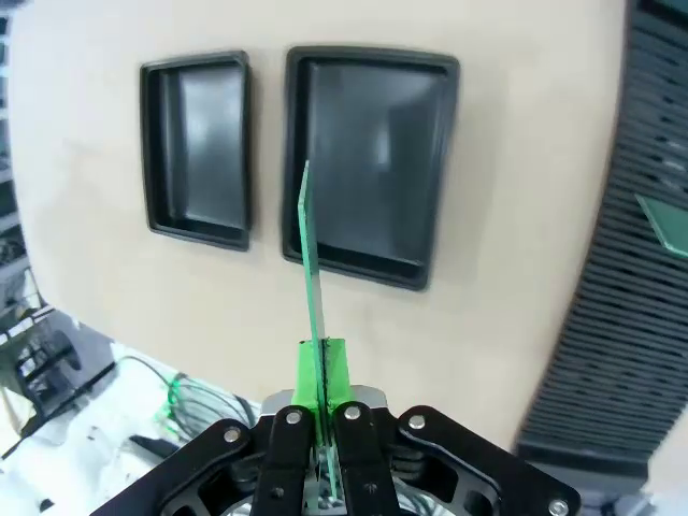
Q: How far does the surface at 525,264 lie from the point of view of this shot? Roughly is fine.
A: around 314 millimeters
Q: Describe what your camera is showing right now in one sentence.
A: A black gripper with bright green fingertips holds a thin, clear, green-edged sheet above a beige table with two black trays on it, beside a dark ribbed rack, with cables and clutter in the background.
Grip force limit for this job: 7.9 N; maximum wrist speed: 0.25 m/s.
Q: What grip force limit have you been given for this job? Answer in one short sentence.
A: The grip force limit is 7.9 N.
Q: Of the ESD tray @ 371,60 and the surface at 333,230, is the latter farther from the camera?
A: yes
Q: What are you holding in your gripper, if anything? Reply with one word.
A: Glass
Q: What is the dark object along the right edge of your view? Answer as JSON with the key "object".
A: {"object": "ribbed slotted rack"}
